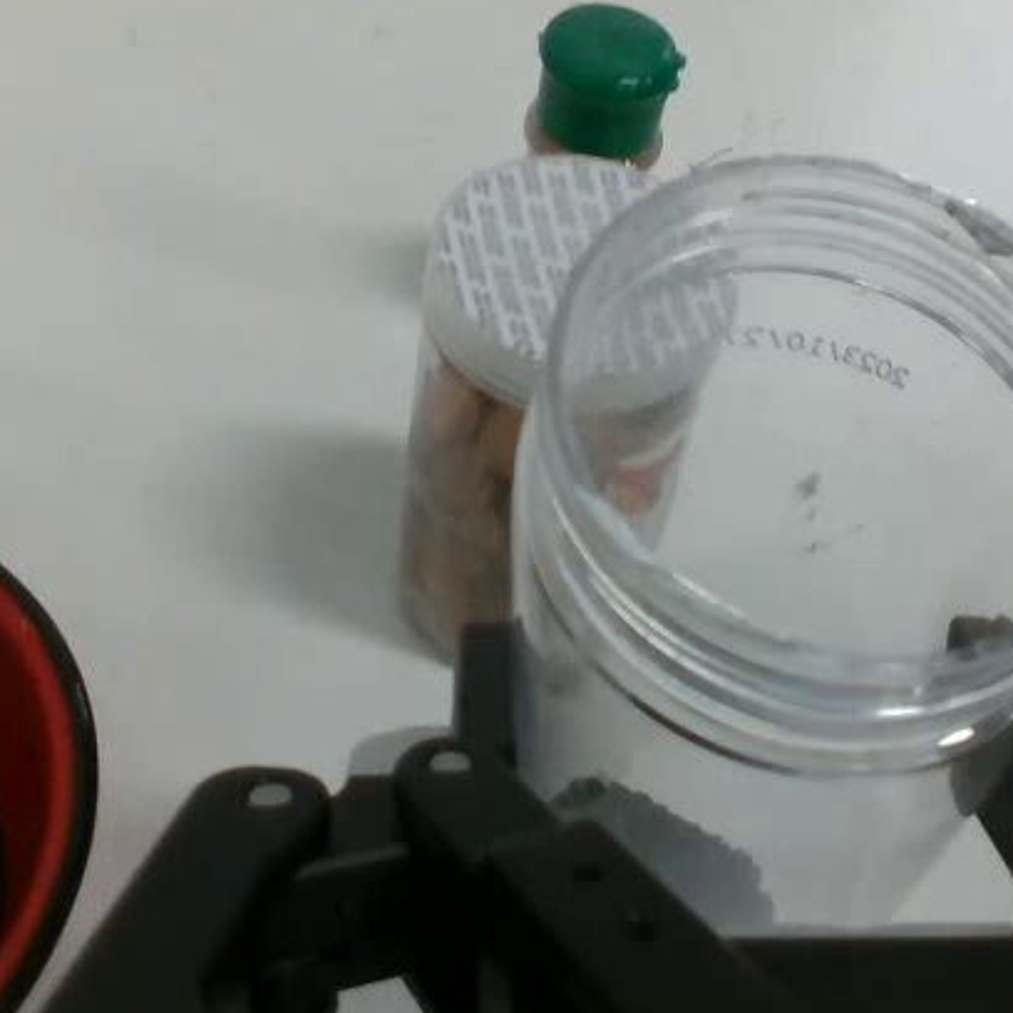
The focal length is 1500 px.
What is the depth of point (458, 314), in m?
0.299
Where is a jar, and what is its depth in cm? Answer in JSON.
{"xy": [773, 703], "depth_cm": 14.5}
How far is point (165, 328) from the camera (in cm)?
44.5
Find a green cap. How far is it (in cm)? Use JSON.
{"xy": [612, 63], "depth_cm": 38.1}
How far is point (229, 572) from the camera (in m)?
0.395
